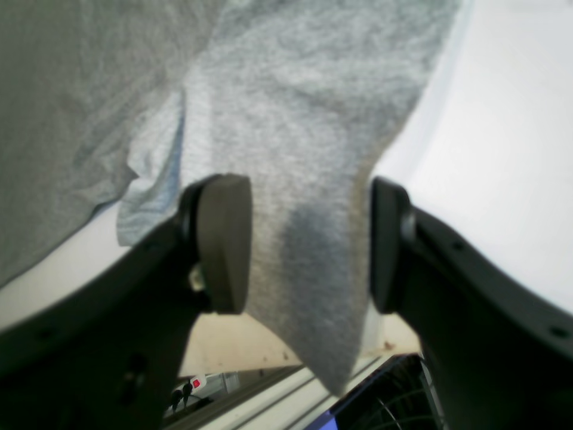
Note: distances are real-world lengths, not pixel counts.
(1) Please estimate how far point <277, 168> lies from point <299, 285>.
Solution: 0.056 m
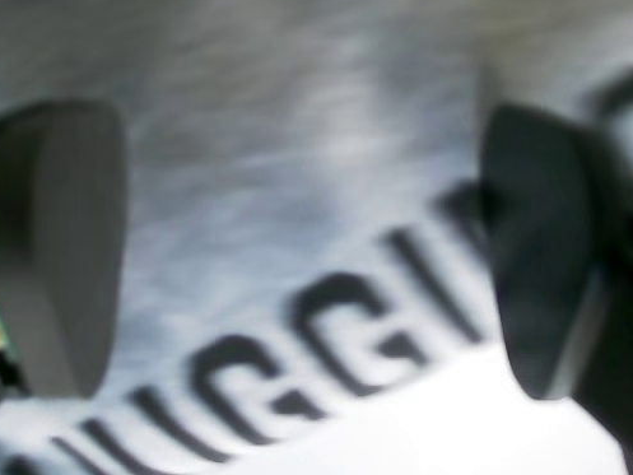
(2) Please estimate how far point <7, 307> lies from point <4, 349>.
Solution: 0.007 m
